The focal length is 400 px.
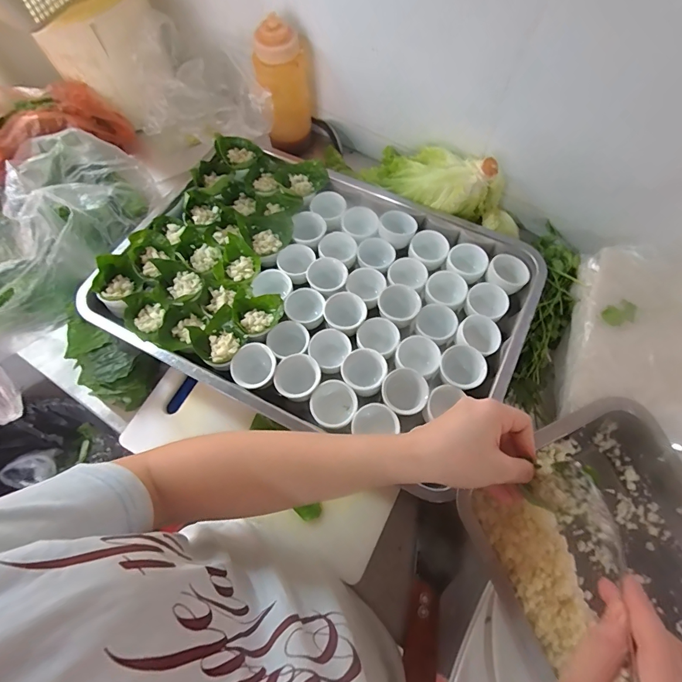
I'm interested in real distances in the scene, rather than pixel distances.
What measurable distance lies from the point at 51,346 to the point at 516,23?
136.4 centimetres

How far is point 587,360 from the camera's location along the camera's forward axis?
0.45m

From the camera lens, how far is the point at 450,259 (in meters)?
0.53

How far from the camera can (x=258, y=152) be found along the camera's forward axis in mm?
577

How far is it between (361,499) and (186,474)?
8.03 inches

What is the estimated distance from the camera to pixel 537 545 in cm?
34.3

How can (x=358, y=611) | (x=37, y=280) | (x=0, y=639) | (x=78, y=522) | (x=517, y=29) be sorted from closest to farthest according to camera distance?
(x=0, y=639), (x=78, y=522), (x=358, y=611), (x=37, y=280), (x=517, y=29)

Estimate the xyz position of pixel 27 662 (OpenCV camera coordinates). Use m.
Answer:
(-0.124, 0.128, 0.159)

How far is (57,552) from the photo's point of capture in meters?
0.20

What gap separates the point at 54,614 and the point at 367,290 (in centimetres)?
43.0

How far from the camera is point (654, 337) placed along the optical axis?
45.4 centimetres

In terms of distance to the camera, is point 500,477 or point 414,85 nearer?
point 500,477

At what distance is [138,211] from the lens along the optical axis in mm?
568

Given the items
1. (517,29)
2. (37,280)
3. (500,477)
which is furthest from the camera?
(517,29)

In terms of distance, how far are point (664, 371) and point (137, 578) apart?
1.708 ft

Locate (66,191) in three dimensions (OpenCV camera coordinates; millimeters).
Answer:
(-330, -179, 484)

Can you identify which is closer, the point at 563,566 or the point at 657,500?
the point at 563,566

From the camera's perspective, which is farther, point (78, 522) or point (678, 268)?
point (678, 268)

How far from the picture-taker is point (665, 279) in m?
0.47

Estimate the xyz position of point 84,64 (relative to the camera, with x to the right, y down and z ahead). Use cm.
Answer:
(-37.0, -39.9, 57.9)

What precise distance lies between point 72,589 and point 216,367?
281 millimetres

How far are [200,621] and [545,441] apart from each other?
308 mm

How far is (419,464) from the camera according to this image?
29.9 centimetres
